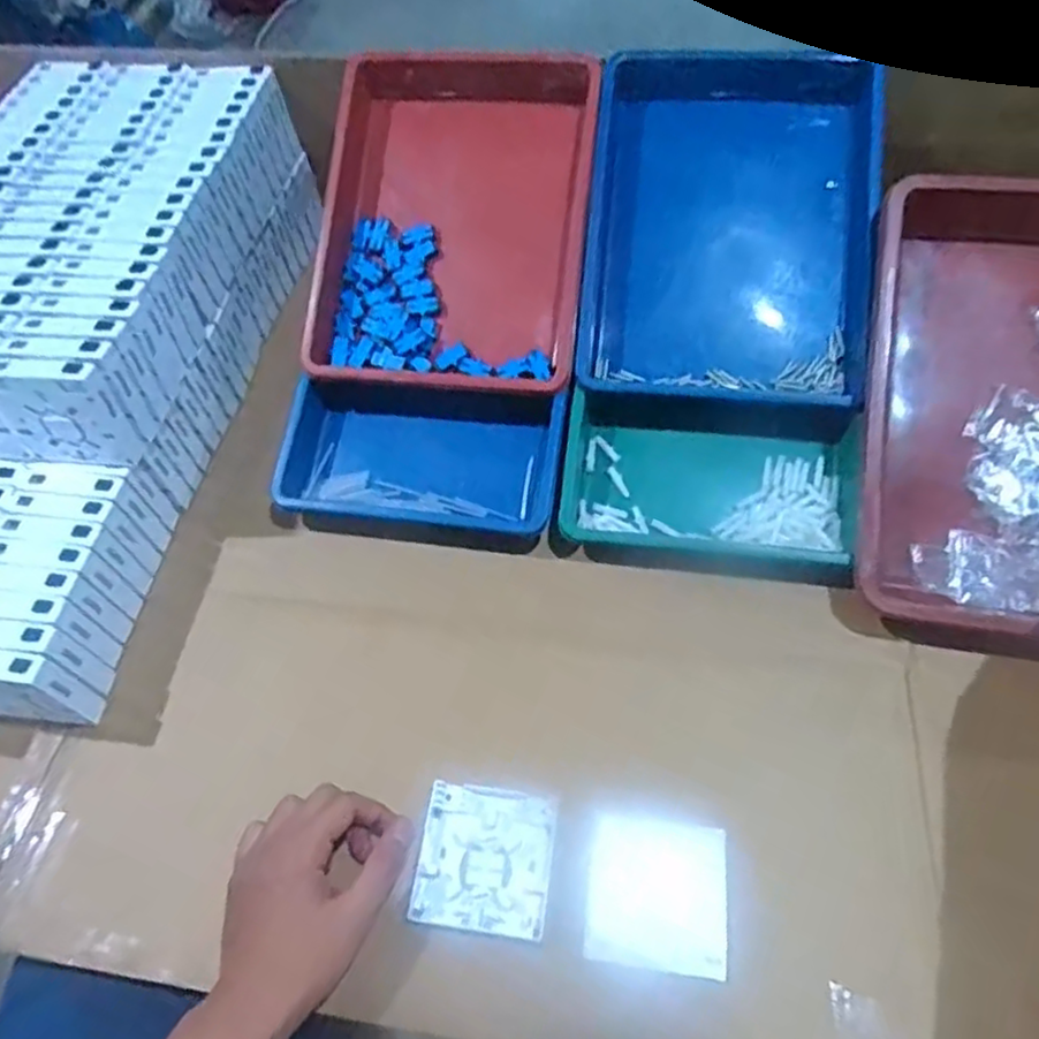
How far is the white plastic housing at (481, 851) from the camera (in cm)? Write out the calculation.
Endpoints: (496, 788), (473, 932)
Physical size: about 9.6 cm
Size in pixels = sqrt((496 - 473)^2 + (932 - 788)^2) = 146 px
Focal length: about 750 px
Distance = focal length * physical size / size in pixels = 750 * 9.6 / 146 = 49.3 cm
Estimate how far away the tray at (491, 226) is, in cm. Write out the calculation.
Endpoints: (449, 53), (452, 390)
Physical size: about 30.4 cm
Size in pixels = sqrt((452 - 449)^2 + (390 - 53)^2) = 337 px
Distance = focal length * physical size / size in pixels = 750 * 30.4 / 337 = 67.7 cm
